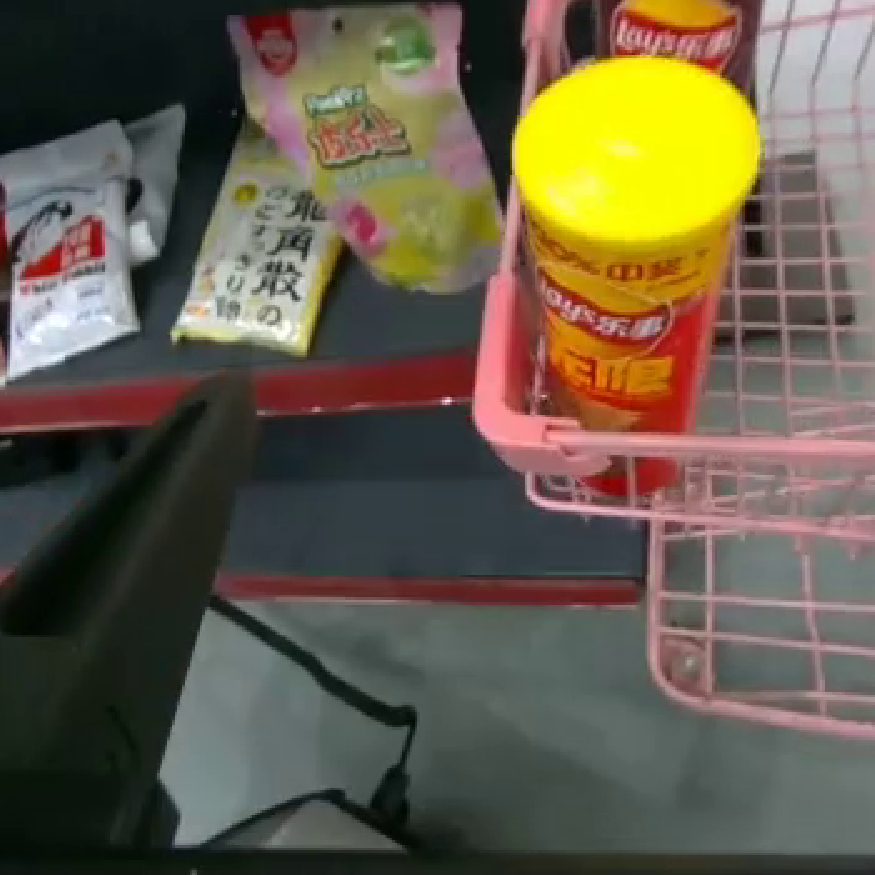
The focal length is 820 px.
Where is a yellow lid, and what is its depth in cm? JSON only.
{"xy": [636, 151], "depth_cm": 21.8}
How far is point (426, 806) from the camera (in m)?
0.970
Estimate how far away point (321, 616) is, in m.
1.095
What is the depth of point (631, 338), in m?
0.257
